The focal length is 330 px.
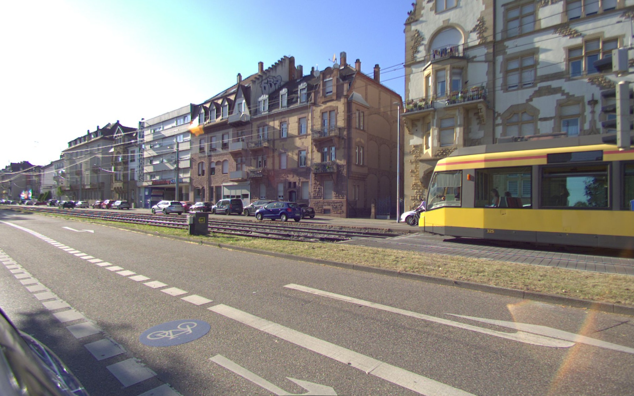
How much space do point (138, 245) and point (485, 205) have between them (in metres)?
11.4

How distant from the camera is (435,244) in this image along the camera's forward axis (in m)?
11.0

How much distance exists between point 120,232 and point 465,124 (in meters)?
23.1

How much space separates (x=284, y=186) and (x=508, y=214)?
93.5 ft

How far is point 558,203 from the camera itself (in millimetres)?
9374

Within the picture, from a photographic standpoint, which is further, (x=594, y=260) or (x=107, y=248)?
(x=107, y=248)

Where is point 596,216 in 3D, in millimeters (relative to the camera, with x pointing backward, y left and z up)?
(-8832, -7632, -518)

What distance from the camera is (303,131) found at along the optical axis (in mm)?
35736

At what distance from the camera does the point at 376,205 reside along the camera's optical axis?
29495 millimetres

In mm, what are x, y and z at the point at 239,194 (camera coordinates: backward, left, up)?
(-42484, 9384, 239)

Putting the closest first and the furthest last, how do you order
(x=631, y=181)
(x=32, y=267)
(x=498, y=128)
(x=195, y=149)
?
(x=32, y=267)
(x=631, y=181)
(x=498, y=128)
(x=195, y=149)

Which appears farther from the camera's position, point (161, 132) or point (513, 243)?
point (161, 132)

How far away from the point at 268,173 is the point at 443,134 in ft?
67.5

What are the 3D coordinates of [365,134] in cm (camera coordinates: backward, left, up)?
(-3342, -537, 618)

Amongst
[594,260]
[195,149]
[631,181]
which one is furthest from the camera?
[195,149]

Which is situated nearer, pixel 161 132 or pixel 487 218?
pixel 487 218

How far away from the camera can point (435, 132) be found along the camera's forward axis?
24.8m

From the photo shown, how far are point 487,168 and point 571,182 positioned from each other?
2.20m

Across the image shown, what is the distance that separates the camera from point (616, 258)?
8154 millimetres

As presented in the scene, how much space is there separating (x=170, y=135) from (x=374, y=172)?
119 feet

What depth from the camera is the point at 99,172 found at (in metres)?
76.7

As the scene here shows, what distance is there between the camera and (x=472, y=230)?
1092 cm

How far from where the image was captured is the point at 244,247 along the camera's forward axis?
931cm
